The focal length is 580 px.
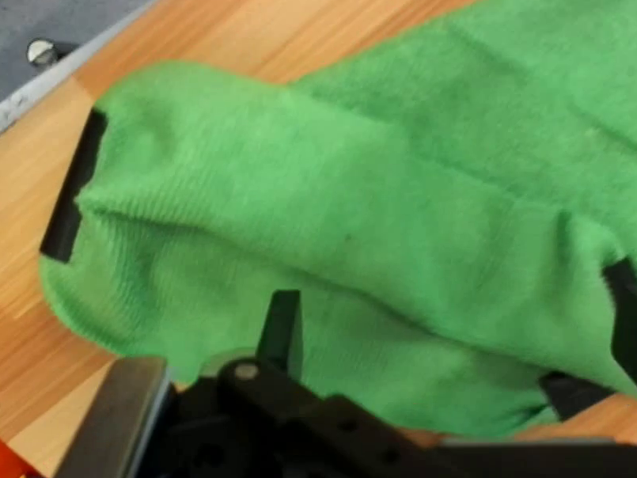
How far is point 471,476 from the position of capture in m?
0.080

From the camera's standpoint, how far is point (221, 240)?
0.184m

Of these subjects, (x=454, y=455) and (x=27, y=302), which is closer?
(x=454, y=455)

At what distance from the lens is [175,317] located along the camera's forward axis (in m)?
0.193

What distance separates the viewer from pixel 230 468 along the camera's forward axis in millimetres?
116

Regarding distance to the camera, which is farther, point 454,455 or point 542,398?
point 542,398

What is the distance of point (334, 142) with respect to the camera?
0.178 meters

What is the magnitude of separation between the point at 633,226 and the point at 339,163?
0.319ft

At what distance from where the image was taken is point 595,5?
0.559 feet

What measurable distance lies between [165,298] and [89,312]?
0.024m

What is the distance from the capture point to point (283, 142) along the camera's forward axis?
0.574 feet

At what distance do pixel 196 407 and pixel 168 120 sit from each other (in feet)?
0.302

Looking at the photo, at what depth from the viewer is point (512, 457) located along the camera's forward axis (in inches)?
3.54

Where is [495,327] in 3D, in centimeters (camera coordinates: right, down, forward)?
(5.8, 2.9, 18.7)

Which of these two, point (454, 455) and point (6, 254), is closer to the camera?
point (454, 455)

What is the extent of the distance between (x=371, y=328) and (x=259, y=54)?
0.311ft

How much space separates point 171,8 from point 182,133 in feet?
0.134

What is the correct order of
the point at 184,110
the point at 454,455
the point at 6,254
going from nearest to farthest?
the point at 454,455 < the point at 184,110 < the point at 6,254

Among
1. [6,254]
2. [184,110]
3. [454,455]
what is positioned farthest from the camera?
[6,254]

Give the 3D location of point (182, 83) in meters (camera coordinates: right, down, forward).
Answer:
(-0.040, -0.046, 0.175)

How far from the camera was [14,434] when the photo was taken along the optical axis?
0.213 metres

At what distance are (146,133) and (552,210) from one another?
128mm

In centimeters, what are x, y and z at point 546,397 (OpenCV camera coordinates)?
(7.9, 5.5, 19.5)
